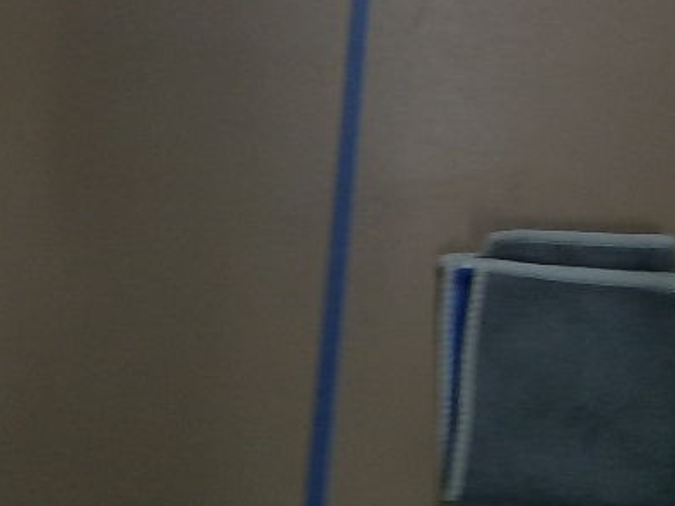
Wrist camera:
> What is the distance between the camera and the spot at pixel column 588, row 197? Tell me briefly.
The camera is separated from the spot at pixel column 588, row 197 by 40.9 cm.
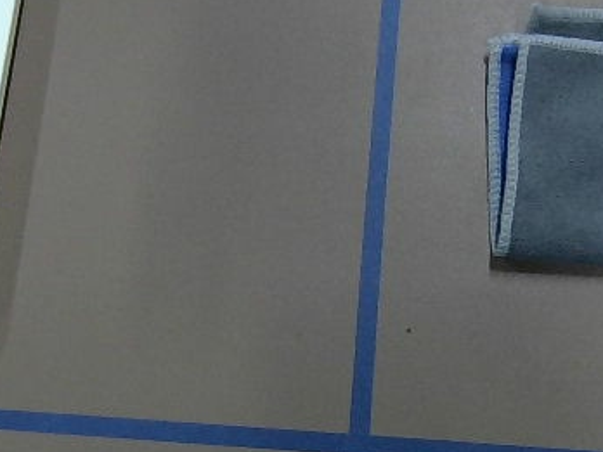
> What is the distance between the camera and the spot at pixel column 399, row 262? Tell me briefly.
The camera is separated from the spot at pixel column 399, row 262 by 39.7 cm.
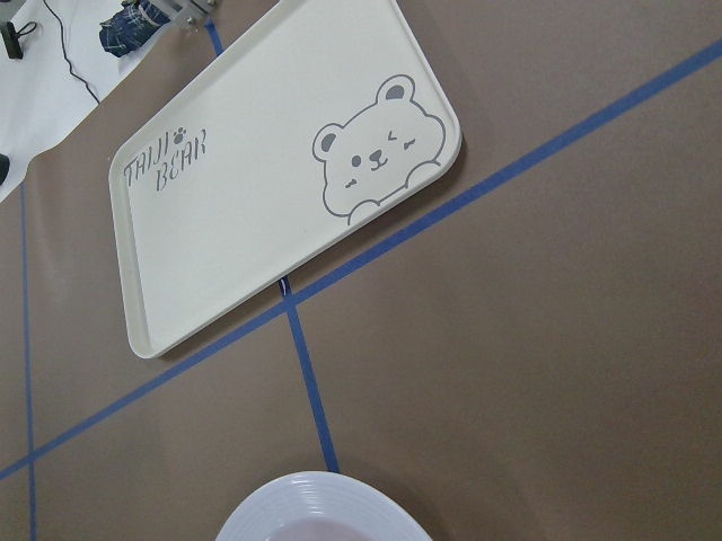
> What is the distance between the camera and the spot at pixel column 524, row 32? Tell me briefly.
The camera is separated from the spot at pixel column 524, row 32 by 37.4 cm.
